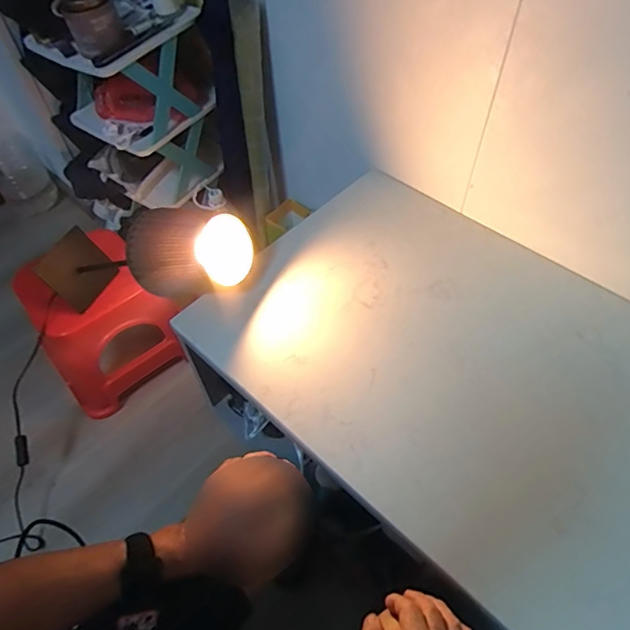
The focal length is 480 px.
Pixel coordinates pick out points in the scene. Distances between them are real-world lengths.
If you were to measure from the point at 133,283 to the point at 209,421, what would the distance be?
1.127ft

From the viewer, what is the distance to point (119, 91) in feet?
3.019

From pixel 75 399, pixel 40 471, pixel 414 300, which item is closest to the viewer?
pixel 414 300

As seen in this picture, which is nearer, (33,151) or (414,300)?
(414,300)

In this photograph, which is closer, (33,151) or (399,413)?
(399,413)

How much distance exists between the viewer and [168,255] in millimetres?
678

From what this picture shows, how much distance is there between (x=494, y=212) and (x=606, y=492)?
447 millimetres

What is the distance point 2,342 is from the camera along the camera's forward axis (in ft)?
3.912

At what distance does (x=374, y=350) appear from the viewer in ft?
2.274

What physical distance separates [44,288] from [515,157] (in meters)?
0.863

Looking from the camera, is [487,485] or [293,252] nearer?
[487,485]

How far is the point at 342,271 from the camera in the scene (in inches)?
30.52

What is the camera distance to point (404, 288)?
29.76 inches

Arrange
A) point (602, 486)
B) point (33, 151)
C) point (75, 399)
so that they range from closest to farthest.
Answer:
1. point (602, 486)
2. point (75, 399)
3. point (33, 151)

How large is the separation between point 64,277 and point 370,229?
598 mm

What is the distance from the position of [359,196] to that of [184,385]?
602 millimetres

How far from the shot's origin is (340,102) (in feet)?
3.425

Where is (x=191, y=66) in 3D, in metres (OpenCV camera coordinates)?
(-0.234, -0.470, 0.911)

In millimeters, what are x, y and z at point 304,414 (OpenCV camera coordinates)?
(-14, 132, 636)

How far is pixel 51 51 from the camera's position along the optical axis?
0.826 metres

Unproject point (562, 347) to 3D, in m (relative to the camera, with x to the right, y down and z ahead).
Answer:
(0.354, 0.046, 0.688)

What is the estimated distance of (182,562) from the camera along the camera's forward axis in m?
0.468

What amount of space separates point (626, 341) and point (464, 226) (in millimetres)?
298
